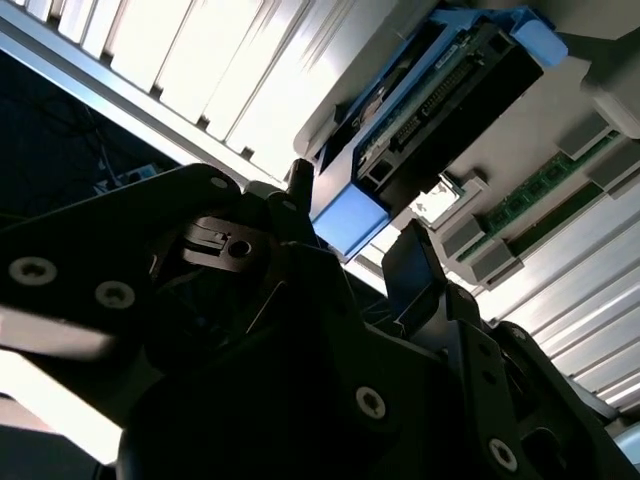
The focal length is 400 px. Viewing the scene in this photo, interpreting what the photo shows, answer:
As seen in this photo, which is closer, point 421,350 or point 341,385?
point 341,385

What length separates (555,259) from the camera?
0.339 meters

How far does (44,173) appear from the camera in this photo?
123.0 centimetres

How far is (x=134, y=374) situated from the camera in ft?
0.216

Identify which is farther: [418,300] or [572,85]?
[572,85]

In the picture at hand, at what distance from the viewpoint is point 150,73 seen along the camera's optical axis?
28.3cm

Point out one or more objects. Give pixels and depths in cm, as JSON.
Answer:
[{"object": "disk", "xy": [450, 90], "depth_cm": 13.1}]

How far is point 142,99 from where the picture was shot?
11.51 inches

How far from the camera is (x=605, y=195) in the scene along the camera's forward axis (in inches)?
12.03

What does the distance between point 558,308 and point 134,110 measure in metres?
0.405

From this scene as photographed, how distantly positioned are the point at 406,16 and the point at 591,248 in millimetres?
244

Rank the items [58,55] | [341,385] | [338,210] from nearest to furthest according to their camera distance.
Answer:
[341,385], [338,210], [58,55]

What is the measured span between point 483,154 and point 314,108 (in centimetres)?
12.8

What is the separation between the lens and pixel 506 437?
0.071 metres

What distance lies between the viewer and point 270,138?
11.93 inches

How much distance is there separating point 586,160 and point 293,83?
204 mm

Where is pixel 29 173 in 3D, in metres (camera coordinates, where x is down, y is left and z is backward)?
(-0.203, 0.911, -1.232)

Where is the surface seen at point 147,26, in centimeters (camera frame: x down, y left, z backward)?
(-14.4, 11.7, -26.7)
